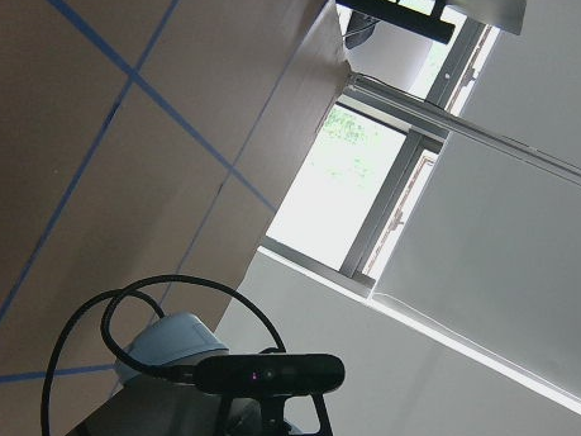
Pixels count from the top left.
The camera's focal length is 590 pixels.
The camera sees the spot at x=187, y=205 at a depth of 0.994 m.
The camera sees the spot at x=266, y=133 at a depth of 1.162 m.
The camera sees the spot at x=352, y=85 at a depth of 1.467 m.
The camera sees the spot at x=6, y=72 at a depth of 0.535 m.
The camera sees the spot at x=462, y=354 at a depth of 2.271 m.
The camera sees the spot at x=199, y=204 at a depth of 1.030 m.
